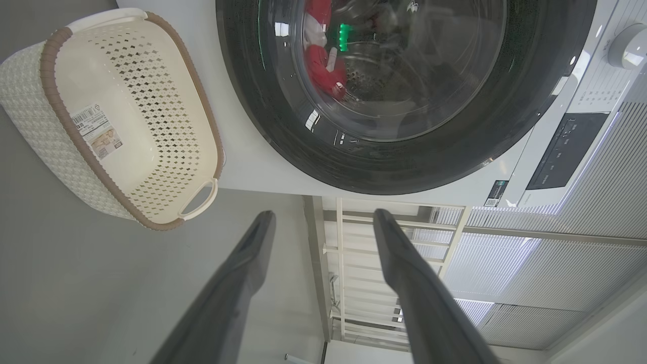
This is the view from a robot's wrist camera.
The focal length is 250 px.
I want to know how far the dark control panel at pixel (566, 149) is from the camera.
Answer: 16.0 inches
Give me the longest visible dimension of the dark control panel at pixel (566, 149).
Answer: 5.8 inches
